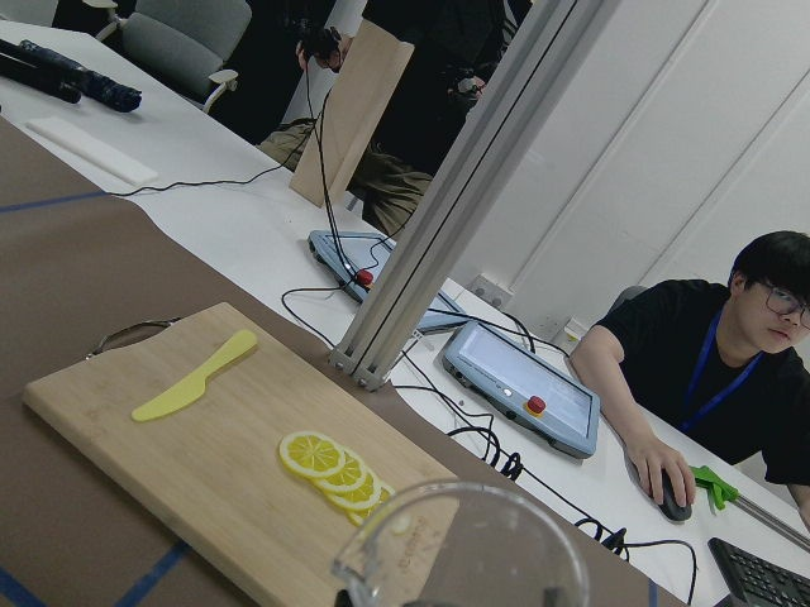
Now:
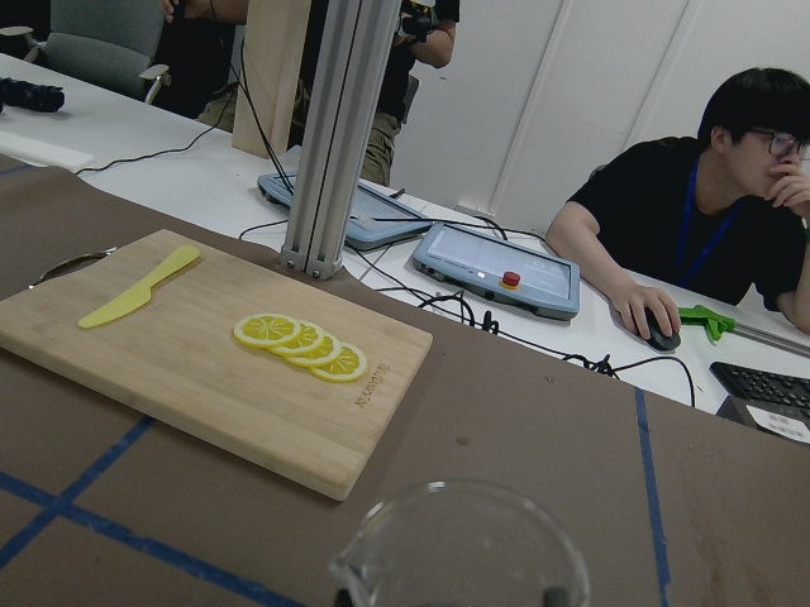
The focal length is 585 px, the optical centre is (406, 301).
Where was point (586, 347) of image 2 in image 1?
[595, 497]
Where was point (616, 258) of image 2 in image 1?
[633, 390]
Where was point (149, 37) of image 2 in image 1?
[228, 40]
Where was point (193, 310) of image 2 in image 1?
[243, 414]
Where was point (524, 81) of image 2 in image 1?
[575, 177]
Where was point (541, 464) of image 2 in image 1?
out of view
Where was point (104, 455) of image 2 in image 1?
[134, 587]
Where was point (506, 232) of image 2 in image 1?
[534, 341]
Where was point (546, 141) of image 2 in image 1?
[581, 238]
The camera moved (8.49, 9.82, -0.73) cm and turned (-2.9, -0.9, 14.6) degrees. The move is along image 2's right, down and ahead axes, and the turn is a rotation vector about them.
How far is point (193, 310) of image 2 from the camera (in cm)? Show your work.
In image 1: (243, 414)
Lens distortion: small
Without the rotation = (243, 414) rotated by (2.9, 0.9, -14.6) degrees = (284, 419)
Shift in y = 419 − 310 = 109 px
Pixels from centre = 419 − 301 = 118 px
Depth = (focal length × move down − pixels from centre × move ahead) ÷ shift = (585 × 9.82 − 118 × (-0.73)) ÷ 109 = (5744.7 − (-86.14)) ÷ 109 = 5830.84 ÷ 109 = 53.5 cm
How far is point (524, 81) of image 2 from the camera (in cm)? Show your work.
In image 1: (575, 177)
Lens distortion: small
Without the rotation = (575, 177) rotated by (2.9, 0.9, -14.6) degrees = (546, 105)
Shift in y = 105 − 81 = 24 px
Pixels from centre = 105 − 301 = -196 px
Depth = (focal length × move down − pixels from centre × move ahead) ÷ shift = (585 × 9.82 − (-196) × (-0.73)) ÷ 24 = (5744.7 − 143.08) ÷ 24 = 5601.62 ÷ 24 = 233.4 cm
